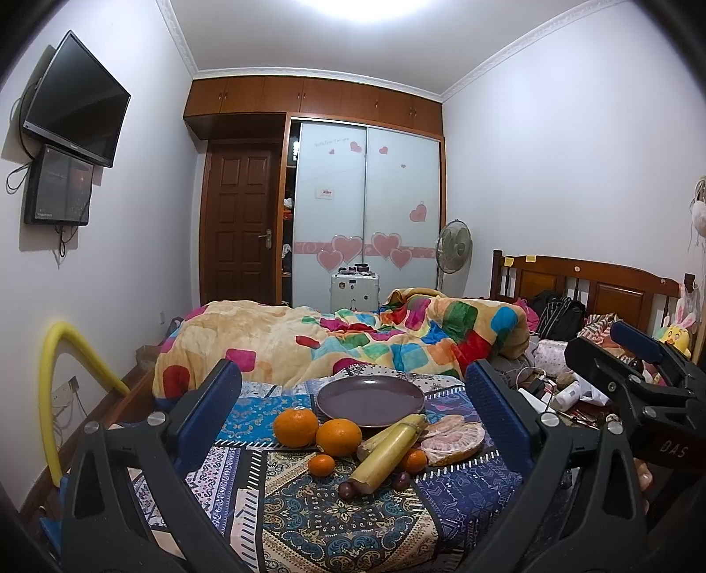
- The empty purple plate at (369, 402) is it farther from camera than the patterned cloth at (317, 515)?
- Yes.
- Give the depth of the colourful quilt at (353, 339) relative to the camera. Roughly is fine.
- I'd estimate 94 cm.
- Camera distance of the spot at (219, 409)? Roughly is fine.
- The camera is 9 cm from the spot at (219, 409).
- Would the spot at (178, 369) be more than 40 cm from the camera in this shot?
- Yes.
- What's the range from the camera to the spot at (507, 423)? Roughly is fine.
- I'd say 7 cm.
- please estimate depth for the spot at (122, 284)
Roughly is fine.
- It's roughly 122 cm from the lens.
